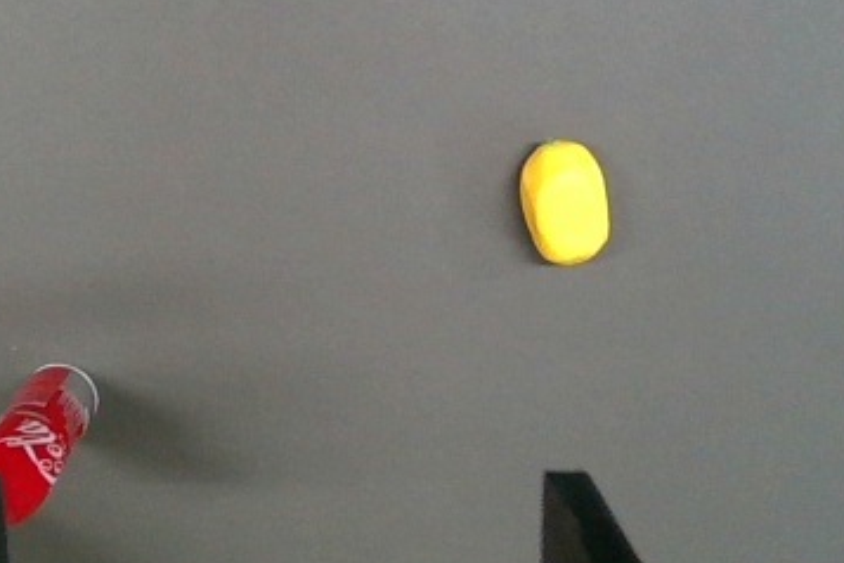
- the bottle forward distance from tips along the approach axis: 36.6 cm
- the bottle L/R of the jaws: left
